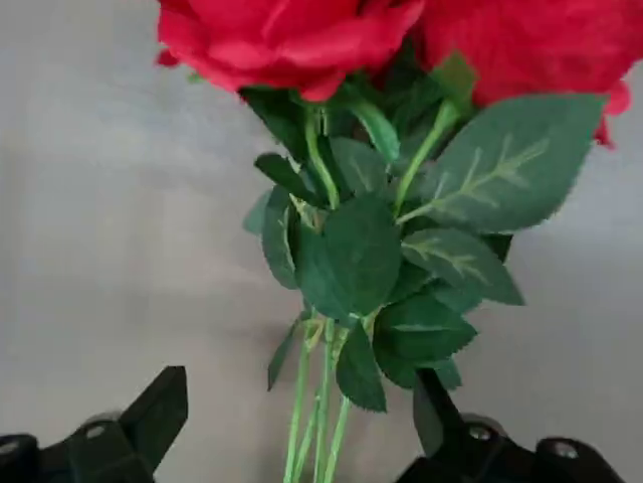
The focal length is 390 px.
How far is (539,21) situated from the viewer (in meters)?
0.100

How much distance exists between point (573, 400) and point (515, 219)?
7.38 inches

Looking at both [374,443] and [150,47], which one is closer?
[150,47]

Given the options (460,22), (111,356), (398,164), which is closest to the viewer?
(460,22)

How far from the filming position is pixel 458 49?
112 mm

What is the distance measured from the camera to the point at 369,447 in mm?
249

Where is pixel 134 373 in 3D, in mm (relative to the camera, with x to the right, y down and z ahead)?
(-119, 80, 244)

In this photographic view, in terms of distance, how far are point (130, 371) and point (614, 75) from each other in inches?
10.80

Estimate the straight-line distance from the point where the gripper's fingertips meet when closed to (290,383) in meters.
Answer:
0.095

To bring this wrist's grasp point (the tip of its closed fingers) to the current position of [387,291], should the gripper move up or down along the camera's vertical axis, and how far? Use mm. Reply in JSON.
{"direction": "up", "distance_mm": 34}

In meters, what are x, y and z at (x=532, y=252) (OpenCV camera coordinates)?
(0.126, 0.003, 0.233)

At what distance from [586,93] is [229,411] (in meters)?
0.242

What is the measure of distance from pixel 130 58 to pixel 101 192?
7.9cm

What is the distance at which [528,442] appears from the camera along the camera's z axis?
0.248 m

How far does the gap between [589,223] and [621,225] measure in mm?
19

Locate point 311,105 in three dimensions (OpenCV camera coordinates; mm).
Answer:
(-4, -47, 130)

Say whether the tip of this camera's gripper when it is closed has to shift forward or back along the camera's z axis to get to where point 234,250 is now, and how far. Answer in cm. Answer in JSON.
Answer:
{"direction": "forward", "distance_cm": 7.8}

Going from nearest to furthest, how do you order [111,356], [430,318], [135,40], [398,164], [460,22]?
[460,22] < [398,164] < [430,318] < [135,40] < [111,356]

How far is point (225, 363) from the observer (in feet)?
0.797

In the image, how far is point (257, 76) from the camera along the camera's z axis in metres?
0.116

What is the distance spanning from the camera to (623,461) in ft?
0.816

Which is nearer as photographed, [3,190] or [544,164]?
[544,164]

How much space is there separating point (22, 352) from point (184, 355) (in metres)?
0.102

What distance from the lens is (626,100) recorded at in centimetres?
12.3

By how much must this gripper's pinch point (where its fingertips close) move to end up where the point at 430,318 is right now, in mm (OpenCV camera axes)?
(56, -19, 16)

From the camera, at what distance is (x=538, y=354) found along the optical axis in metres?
0.241

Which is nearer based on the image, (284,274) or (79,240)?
(284,274)
